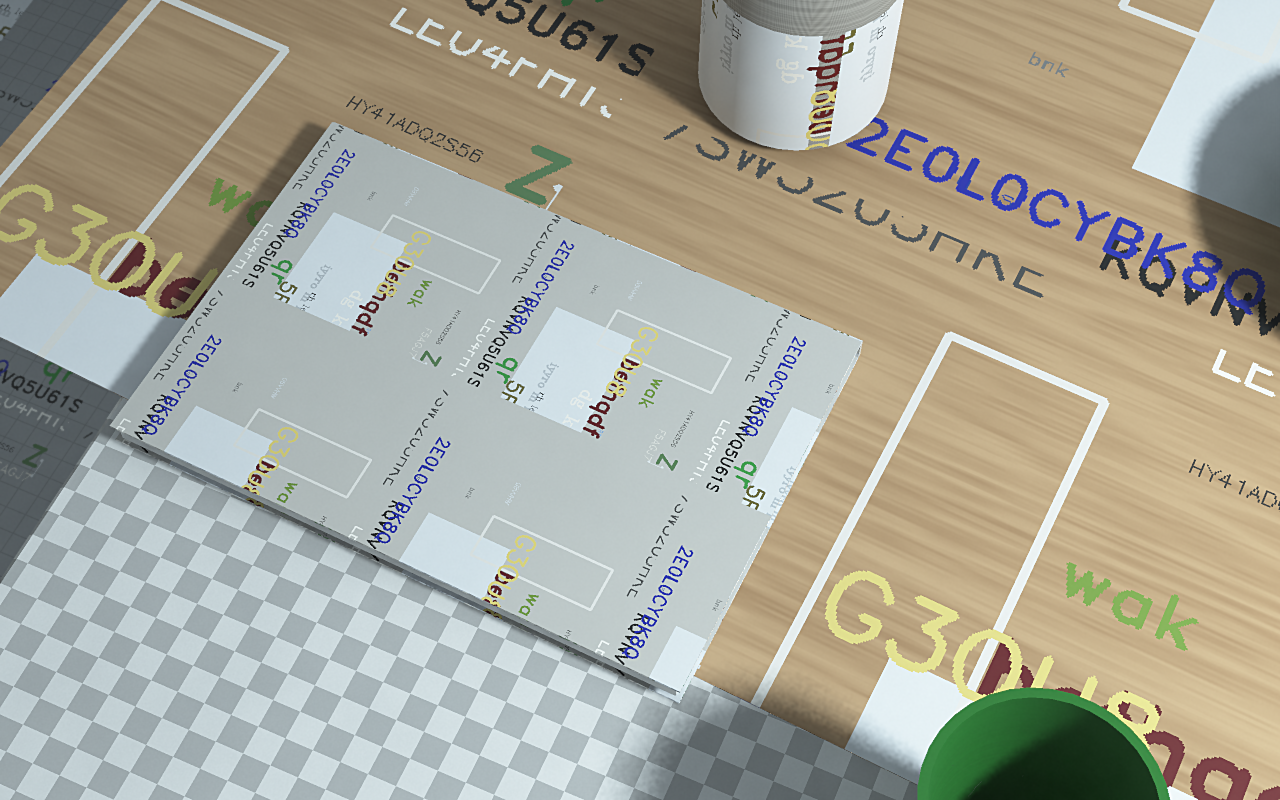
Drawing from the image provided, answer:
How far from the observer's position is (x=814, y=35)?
68.3cm

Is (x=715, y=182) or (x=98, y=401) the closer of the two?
(x=715, y=182)

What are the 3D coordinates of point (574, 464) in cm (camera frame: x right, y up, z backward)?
(-2.2, -2.2, -66.5)

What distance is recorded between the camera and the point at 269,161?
741 millimetres

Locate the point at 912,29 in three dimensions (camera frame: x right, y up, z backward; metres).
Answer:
(0.108, 0.147, -0.777)

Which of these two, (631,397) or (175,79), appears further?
(175,79)

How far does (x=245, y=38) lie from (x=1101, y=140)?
335 mm

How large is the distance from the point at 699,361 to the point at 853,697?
13.0 centimetres

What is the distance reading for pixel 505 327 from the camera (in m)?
0.69

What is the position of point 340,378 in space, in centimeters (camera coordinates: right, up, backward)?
(-10.4, 0.7, -68.1)

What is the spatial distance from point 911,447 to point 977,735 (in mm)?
146

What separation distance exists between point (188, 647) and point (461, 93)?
0.24 meters

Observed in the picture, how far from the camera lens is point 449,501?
0.66 m

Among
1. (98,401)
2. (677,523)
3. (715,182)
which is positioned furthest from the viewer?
(98,401)

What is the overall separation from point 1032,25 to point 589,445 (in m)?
0.26

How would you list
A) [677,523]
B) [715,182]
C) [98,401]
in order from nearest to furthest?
[677,523], [715,182], [98,401]

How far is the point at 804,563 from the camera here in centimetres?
65.8

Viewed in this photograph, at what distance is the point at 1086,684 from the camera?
0.64 m

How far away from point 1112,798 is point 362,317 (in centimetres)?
30.4

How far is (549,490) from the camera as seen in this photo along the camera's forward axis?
0.66 meters

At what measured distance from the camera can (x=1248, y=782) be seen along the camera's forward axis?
24.44 inches

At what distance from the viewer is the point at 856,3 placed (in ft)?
2.21

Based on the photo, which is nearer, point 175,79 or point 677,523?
point 677,523
